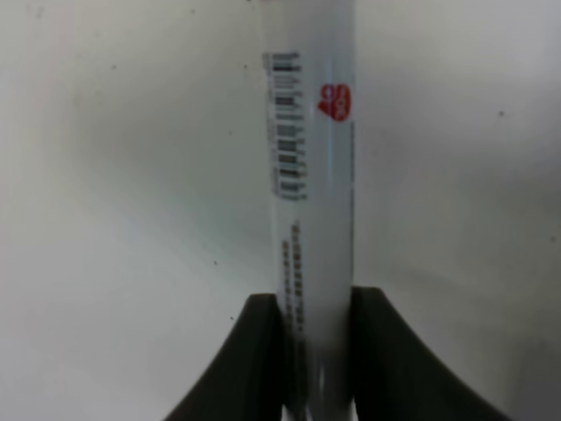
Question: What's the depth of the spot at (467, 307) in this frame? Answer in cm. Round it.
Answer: about 15 cm

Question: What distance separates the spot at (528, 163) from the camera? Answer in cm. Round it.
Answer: about 14 cm

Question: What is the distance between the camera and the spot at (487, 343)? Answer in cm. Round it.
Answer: about 15 cm

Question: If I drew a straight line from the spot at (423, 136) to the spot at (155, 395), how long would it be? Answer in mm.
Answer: about 136 mm

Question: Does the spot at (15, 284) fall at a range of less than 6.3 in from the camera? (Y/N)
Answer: N

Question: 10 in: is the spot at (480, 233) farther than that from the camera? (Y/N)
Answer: N

